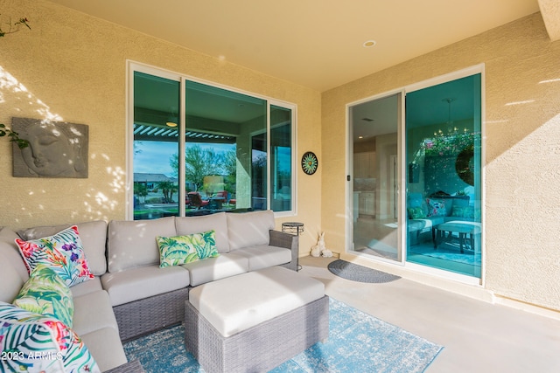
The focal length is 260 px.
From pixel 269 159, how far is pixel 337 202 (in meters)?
1.51

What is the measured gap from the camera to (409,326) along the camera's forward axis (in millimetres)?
2367

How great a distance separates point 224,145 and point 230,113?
0.53 m

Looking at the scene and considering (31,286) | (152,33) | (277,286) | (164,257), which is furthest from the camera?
(152,33)

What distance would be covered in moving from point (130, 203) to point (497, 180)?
4.23 metres

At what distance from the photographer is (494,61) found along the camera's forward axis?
2959 mm

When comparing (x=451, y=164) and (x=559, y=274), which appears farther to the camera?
(x=451, y=164)

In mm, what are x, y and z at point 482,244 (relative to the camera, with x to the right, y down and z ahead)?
(2398, 684, 3051)

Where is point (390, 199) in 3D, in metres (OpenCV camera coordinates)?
(1.73, 0.21, 4.03)

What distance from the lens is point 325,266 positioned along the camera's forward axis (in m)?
4.14

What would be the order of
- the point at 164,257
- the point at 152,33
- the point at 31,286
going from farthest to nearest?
the point at 152,33 > the point at 164,257 > the point at 31,286

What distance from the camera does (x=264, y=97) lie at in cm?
433

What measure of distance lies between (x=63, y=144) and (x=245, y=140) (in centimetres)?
227

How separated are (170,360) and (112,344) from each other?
67cm

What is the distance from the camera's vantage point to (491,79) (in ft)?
9.80

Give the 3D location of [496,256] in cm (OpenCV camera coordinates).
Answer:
(246, 80, 293)

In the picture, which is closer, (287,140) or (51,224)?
(51,224)

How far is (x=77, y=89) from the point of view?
8.86 ft

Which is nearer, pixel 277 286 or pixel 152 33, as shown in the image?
pixel 277 286

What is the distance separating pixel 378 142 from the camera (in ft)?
13.8

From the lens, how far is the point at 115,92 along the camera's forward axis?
2926 millimetres

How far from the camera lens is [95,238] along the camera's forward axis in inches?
94.4

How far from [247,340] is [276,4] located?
116 inches
